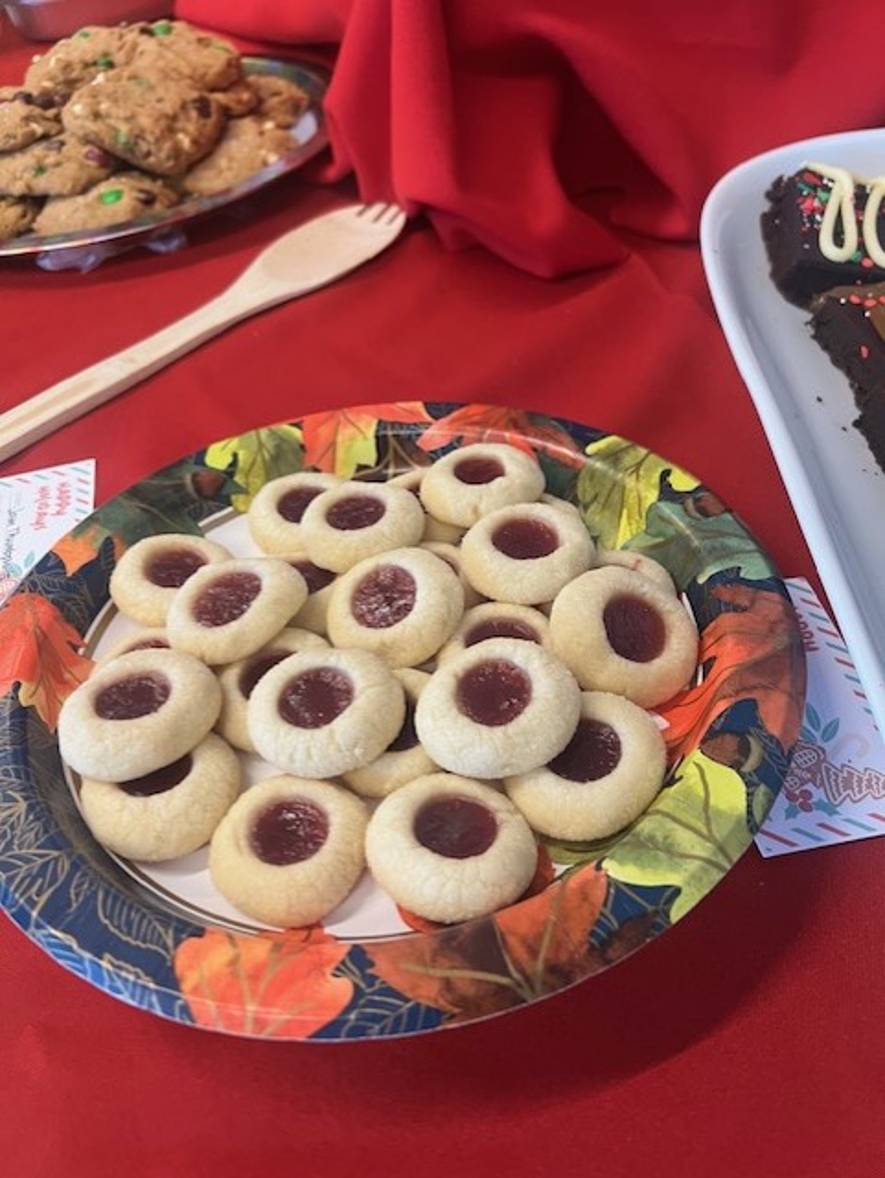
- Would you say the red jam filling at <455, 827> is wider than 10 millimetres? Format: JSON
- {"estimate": true}
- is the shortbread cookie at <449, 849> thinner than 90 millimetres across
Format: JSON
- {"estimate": true}
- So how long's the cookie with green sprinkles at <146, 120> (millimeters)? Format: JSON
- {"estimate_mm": 74}
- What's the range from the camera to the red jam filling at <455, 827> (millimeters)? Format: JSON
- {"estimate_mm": 458}
